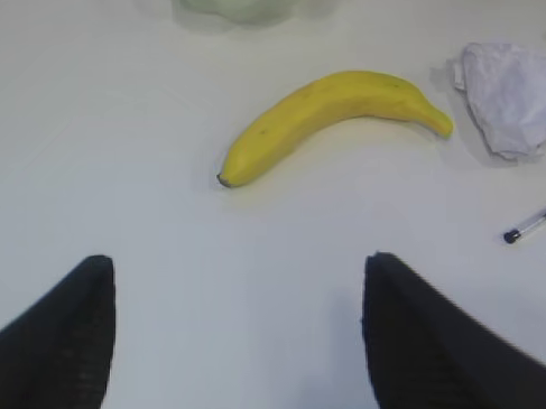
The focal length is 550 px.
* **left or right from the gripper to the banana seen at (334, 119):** Right
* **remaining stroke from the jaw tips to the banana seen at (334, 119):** 35 centimeters
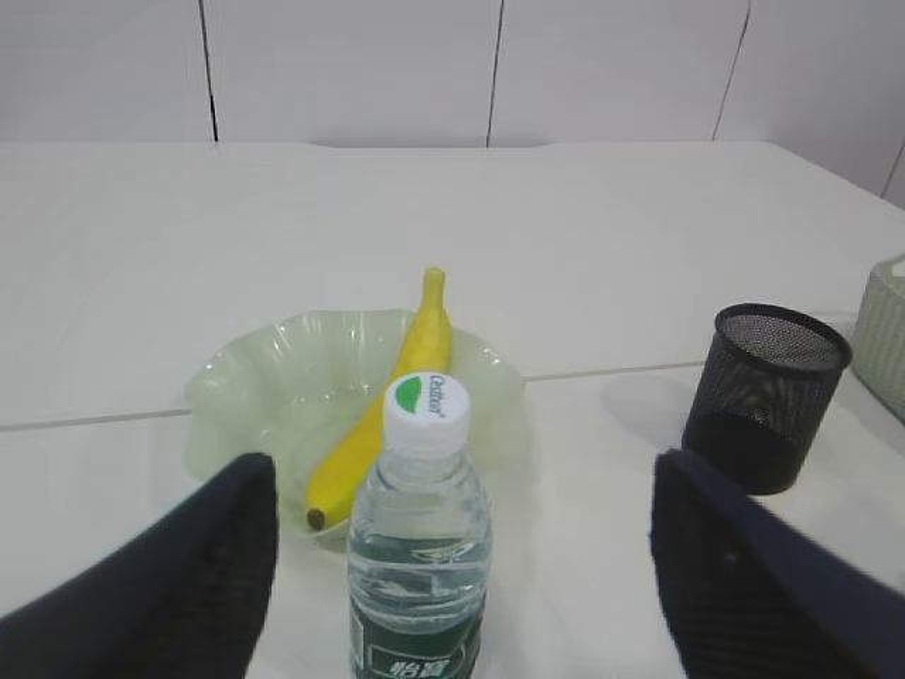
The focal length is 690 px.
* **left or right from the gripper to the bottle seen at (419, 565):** Left
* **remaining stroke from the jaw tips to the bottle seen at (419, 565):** 11 centimeters
